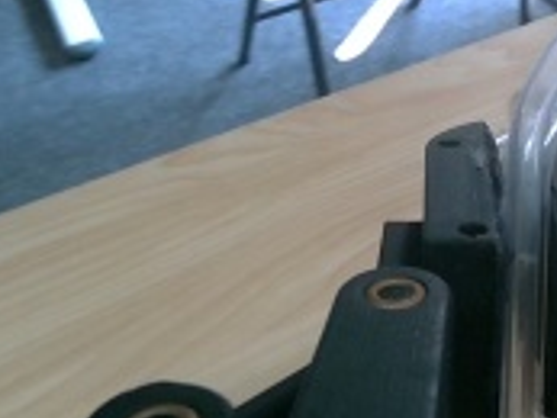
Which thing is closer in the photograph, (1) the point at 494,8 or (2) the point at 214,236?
(2) the point at 214,236

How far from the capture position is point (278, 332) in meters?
0.360

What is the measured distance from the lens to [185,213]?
0.416 metres

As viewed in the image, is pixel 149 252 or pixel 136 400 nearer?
pixel 136 400

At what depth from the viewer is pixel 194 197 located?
424 mm

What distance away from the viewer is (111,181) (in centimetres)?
43.9

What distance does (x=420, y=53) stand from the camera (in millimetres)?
1419

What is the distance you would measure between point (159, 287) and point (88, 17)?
1.285m

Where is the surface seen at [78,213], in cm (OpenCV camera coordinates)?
(-10.7, 0.2, 42.5)

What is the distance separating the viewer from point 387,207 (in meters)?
0.402

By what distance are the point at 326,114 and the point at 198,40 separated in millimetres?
1119

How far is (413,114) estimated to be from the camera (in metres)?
0.450

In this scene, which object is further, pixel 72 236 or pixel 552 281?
pixel 72 236

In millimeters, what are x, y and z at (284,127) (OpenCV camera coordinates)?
(6, -53, 455)

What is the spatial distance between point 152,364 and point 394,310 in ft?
0.990

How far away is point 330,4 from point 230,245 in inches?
48.58

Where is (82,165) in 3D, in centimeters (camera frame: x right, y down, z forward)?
(-33.0, -7.9, 132.2)

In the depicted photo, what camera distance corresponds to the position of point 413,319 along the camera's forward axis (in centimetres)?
6.8

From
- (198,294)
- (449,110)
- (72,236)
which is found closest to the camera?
(198,294)

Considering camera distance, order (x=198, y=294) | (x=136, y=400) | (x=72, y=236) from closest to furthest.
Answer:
(x=136, y=400), (x=198, y=294), (x=72, y=236)

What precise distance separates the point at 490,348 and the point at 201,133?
4.199ft

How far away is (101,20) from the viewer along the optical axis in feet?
5.226
